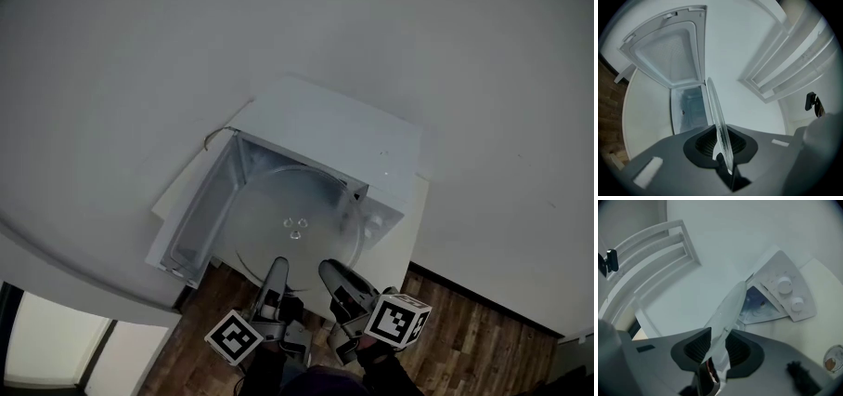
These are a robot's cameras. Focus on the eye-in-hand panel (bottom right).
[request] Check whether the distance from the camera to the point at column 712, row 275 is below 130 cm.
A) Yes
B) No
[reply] A
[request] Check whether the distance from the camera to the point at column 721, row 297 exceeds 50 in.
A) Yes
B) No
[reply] B
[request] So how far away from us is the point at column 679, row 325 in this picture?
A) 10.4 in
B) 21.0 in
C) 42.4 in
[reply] B
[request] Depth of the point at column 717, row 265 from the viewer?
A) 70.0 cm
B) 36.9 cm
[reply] A
